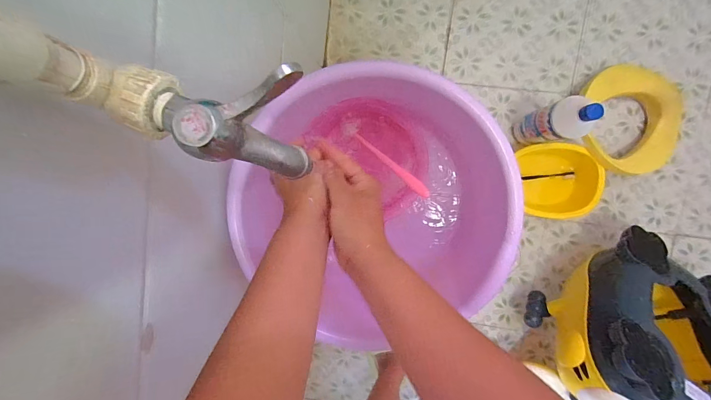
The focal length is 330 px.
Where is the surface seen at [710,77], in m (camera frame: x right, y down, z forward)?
(0.836, -0.288, 0.791)

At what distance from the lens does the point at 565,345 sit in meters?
0.661

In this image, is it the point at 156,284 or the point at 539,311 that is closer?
the point at 156,284

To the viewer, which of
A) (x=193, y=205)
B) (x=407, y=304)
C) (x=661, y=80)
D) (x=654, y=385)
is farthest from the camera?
(x=661, y=80)

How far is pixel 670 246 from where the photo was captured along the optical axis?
2.727 ft

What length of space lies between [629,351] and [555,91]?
574mm

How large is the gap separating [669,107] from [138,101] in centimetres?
101.4

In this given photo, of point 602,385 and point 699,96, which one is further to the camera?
point 699,96

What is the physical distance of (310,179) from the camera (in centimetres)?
31.6

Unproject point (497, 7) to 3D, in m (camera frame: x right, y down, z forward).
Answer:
(0.342, -0.464, 0.810)

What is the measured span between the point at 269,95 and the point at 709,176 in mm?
1093

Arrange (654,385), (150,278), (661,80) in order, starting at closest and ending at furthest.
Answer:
(150,278)
(654,385)
(661,80)

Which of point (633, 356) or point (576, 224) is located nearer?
point (633, 356)

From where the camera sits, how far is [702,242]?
2.686 feet

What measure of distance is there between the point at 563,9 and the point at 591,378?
2.625 ft

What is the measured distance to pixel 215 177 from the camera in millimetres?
383

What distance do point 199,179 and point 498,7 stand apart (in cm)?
81.6

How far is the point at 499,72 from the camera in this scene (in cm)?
81.9

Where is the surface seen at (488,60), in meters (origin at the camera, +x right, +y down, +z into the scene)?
(0.325, -0.340, 0.817)

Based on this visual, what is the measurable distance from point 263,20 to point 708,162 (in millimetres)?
1037

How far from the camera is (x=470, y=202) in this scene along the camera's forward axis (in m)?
0.492

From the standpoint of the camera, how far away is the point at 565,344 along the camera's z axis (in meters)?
0.665

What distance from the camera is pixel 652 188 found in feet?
2.668
